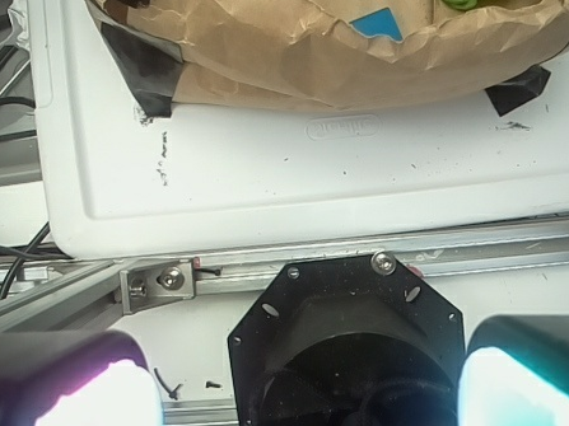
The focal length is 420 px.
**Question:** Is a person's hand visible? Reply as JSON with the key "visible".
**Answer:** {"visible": false}

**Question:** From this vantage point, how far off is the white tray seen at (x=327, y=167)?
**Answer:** The camera is separated from the white tray seen at (x=327, y=167) by 27.5 centimeters.

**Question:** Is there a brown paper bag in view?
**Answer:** Yes, a brown paper bag is at the top of the photo.

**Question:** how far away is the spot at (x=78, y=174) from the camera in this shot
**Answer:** The range from the camera to the spot at (x=78, y=174) is 27.9 centimeters.

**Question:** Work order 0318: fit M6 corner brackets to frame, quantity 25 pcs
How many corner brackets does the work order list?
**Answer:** 25 pcs

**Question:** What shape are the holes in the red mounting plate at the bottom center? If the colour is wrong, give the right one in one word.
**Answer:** Black

